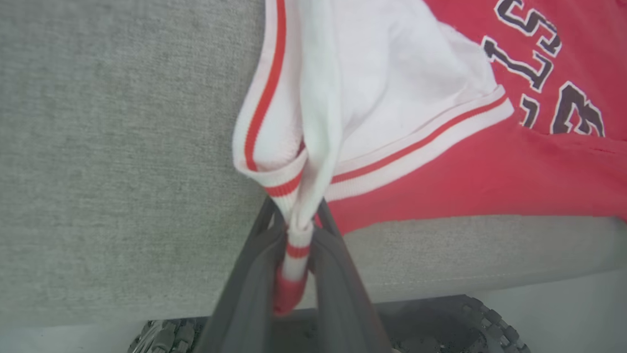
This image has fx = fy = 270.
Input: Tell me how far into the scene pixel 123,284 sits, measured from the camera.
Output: About 11.2 centimetres.
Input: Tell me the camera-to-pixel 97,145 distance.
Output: About 10.2 centimetres.
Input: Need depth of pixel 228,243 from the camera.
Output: About 12.7 centimetres.
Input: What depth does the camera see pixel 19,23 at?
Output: About 9.0 centimetres.
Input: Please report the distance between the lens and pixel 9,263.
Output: About 9.4 centimetres.
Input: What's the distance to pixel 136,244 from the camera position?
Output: About 11.1 centimetres.
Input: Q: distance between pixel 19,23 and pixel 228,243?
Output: About 11.7 centimetres.
